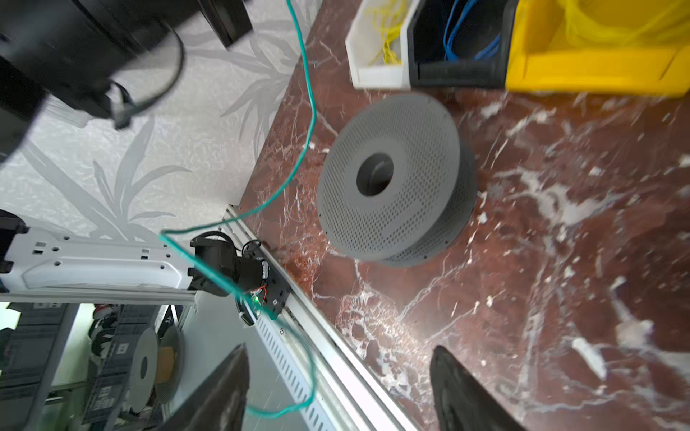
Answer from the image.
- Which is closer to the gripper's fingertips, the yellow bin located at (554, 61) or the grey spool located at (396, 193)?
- The grey spool.
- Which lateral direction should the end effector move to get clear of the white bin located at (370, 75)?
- Left.
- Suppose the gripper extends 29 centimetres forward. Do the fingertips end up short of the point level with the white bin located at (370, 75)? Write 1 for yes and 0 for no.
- 1
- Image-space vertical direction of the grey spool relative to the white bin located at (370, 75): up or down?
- Down.
